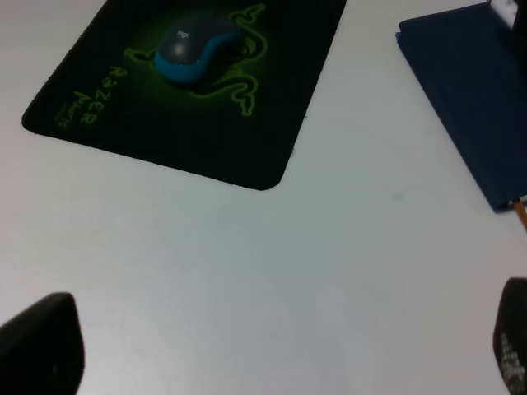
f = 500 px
Prompt: How far away does the mouse sit from the point where this was shot?
Response: 17.7 in

Prompt: How far away does the navy notebook sit from the point where this was shot?
Response: 18.0 in

Prompt: Find the true width of the mouse.
Response: 1.9 in

Prompt: I want to know how far the mouse at (187, 48) is from the navy notebook at (464, 58).
Response: 9.8 in

Prompt: Can you estimate how long the mouse is?
Response: 3.1 in

